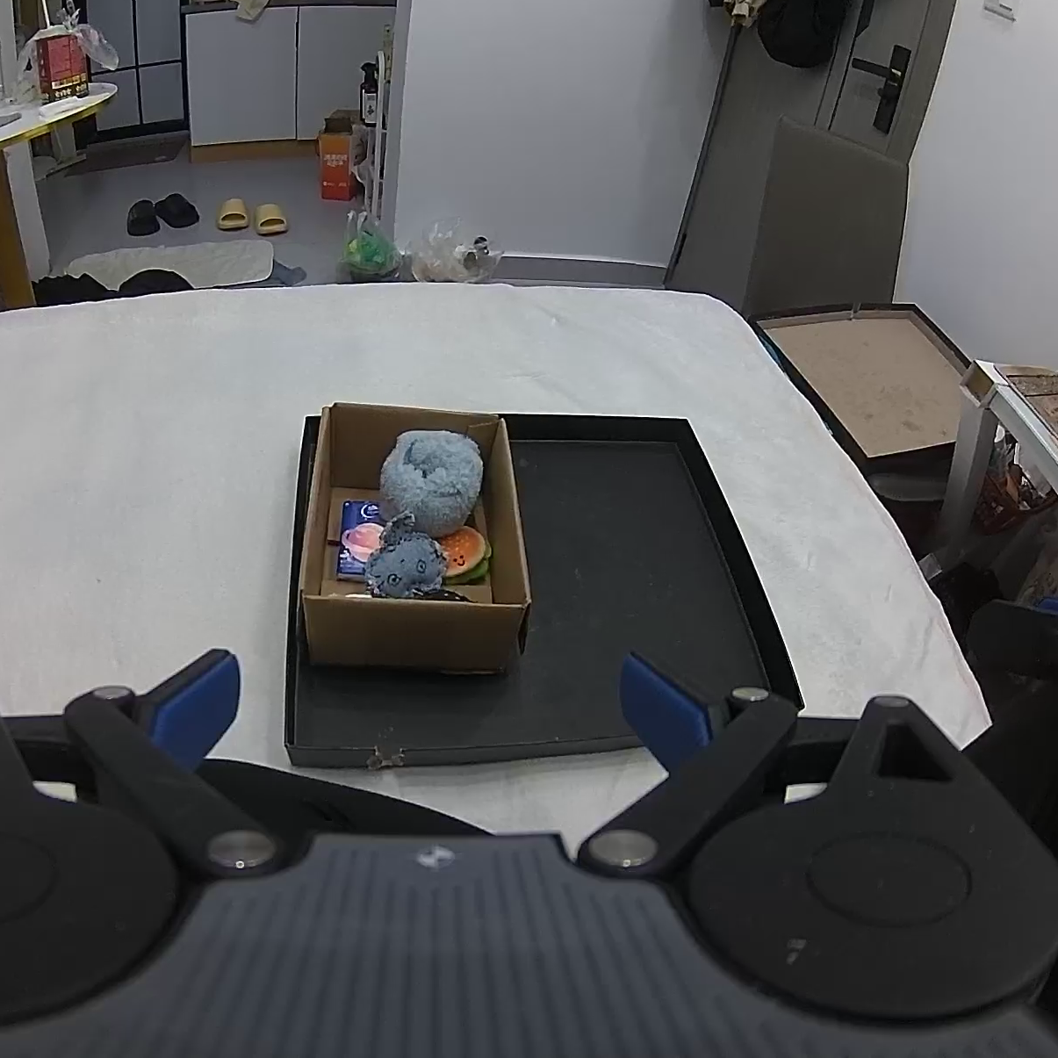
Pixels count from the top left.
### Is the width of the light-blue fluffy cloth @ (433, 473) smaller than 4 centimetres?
No

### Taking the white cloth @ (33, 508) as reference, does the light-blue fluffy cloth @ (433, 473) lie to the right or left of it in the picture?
Right

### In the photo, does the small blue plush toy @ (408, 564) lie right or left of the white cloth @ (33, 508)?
Right

